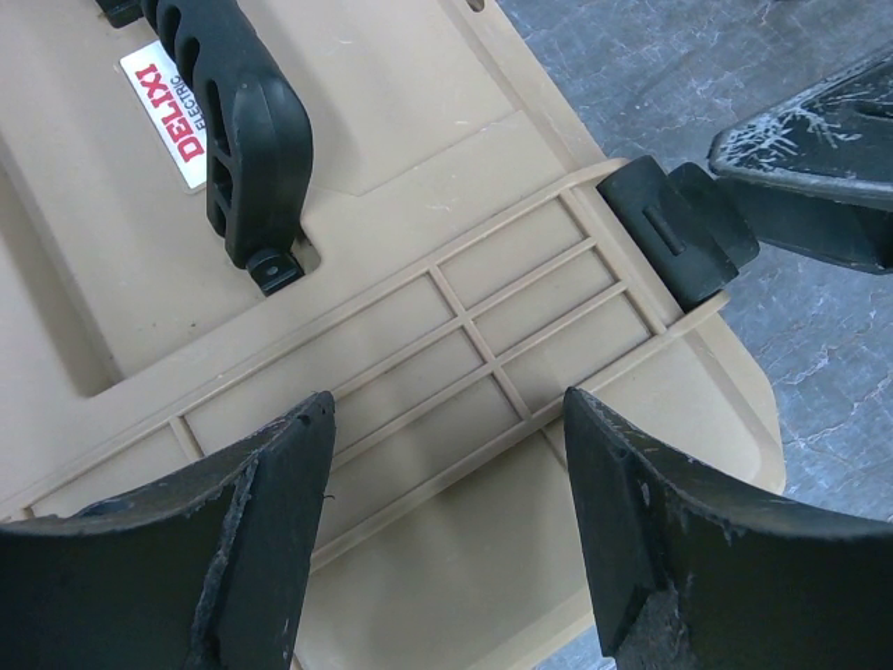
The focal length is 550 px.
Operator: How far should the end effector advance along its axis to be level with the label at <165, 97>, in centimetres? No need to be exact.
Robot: 11
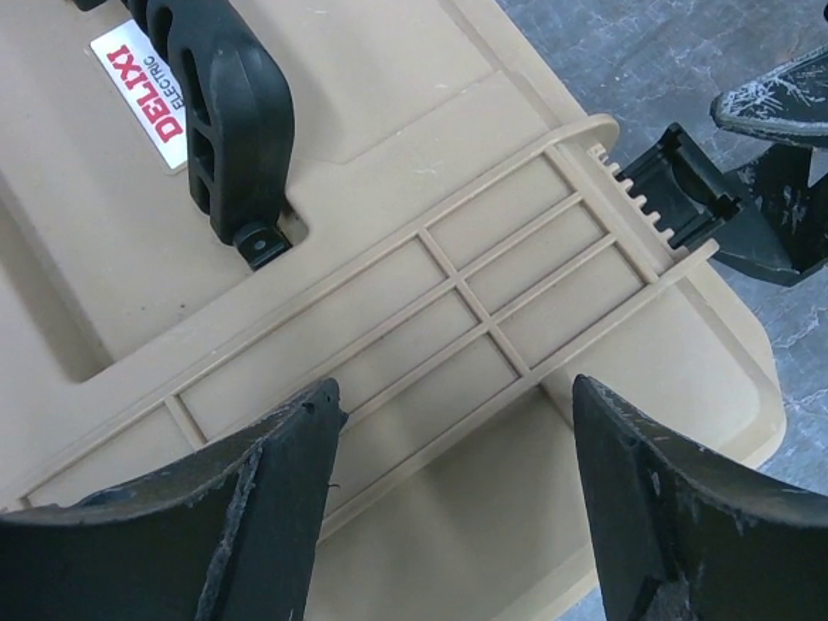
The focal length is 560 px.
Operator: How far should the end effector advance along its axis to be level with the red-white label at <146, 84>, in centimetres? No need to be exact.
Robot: 11
